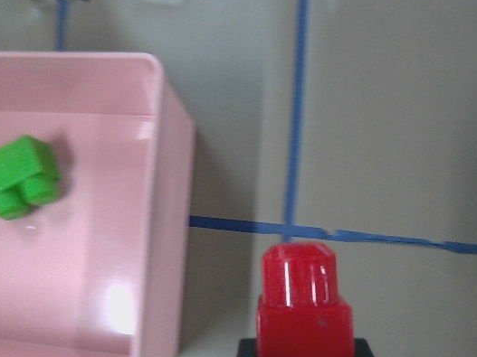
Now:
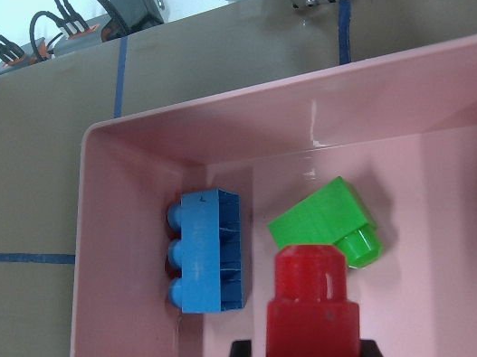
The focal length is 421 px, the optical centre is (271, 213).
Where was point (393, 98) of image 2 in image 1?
[54, 84]
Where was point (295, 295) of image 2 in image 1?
moved
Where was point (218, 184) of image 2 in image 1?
out of view
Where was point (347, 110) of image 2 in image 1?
[25, 86]
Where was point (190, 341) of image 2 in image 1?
out of view
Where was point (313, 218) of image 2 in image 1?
[4, 165]
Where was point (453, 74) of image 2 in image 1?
[81, 74]
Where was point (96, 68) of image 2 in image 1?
out of view
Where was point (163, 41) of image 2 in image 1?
out of view
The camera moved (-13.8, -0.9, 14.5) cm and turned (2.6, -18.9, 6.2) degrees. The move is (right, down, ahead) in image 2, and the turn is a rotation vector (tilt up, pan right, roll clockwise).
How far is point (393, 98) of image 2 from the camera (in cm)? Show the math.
In image 1: (54, 84)
Lens distortion: small
With the camera's turn undone = (54, 84) rotated by (-2.6, 18.9, -6.2) degrees = (200, 131)
Shift in x = 200 − 393 = -193 px
Pixels from centre = 200 − 271 = -71 px
Depth = (focal length × move right − pixels from centre × move ahead) ÷ shift = (421 × (-13.8) − (-71) × 14.5) ÷ (-193) = (-5809.8 − (-1029.5)) ÷ (-193) = -4780.3 ÷ (-193) = 24.8 cm
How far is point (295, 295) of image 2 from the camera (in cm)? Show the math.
In image 1: it moved, so can't triangulate
Estimated depth ≈ 14.8 cm
